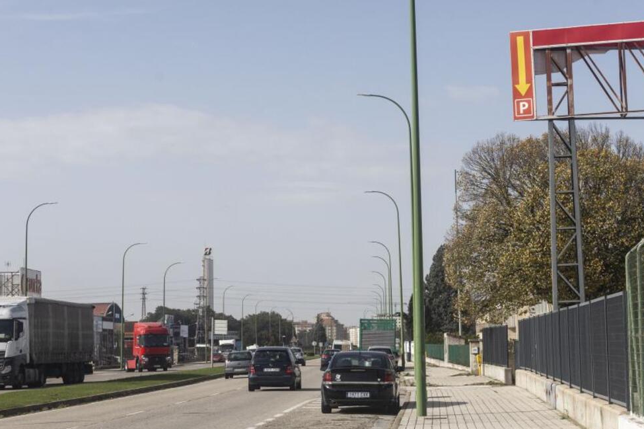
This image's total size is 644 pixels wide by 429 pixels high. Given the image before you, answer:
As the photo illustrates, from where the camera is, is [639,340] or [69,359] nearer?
[639,340]

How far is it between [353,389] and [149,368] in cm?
4680

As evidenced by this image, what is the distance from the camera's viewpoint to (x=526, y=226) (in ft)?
159

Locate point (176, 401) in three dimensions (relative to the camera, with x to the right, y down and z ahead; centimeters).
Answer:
(-445, 573, 3193)

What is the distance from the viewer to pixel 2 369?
41.1m

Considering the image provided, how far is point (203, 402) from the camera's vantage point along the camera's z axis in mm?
31305

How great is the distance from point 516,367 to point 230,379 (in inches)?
772

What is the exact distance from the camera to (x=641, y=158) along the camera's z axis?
65.9 m

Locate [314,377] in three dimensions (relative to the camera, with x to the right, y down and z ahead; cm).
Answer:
(-38, 857, 5496)

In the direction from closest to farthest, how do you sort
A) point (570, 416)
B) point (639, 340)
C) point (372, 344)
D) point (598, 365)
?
point (639, 340), point (598, 365), point (570, 416), point (372, 344)

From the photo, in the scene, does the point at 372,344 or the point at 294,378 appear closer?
the point at 294,378

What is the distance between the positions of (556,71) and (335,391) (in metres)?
13.2

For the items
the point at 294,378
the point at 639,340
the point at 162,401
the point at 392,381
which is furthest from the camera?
the point at 294,378

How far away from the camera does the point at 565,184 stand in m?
49.1

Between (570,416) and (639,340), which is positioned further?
(570,416)

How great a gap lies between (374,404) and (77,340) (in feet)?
88.5

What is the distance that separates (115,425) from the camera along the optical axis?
2194cm

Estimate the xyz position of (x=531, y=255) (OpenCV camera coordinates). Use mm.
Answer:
(9530, 1863, 47363)

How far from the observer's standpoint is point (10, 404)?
94.7ft

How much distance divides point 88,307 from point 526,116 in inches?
1076

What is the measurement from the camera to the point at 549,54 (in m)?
31.5

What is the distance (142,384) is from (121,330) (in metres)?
29.8

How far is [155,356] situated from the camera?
69.2 m
